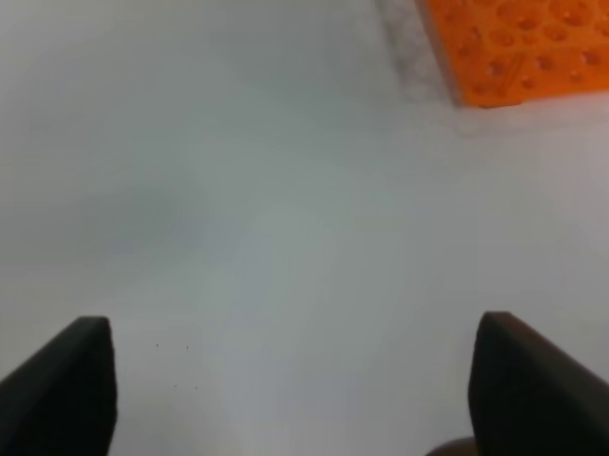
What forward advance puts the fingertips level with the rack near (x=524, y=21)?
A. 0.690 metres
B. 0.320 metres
B
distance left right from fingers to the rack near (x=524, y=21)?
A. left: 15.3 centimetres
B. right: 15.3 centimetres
B
